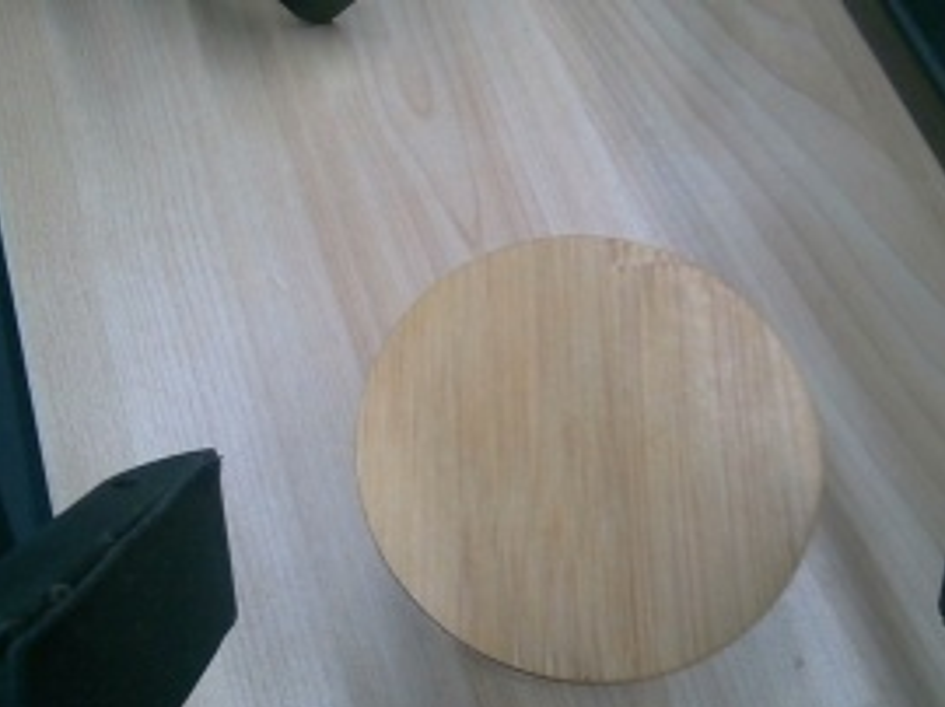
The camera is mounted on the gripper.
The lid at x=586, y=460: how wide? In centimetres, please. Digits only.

6.7

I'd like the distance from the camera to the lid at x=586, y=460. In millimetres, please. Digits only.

109

